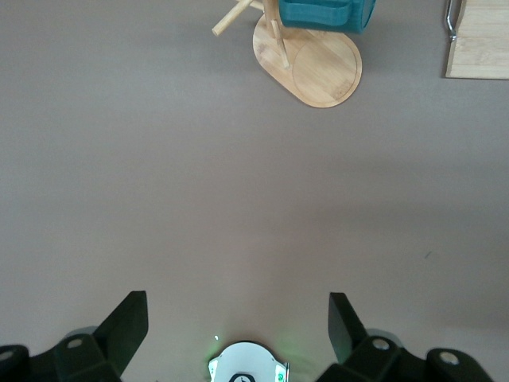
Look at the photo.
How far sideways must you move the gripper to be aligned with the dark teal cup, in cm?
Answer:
Right by 10.4 centimetres
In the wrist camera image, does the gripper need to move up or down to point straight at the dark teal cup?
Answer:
Up
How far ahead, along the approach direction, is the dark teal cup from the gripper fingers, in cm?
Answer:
18.2 centimetres
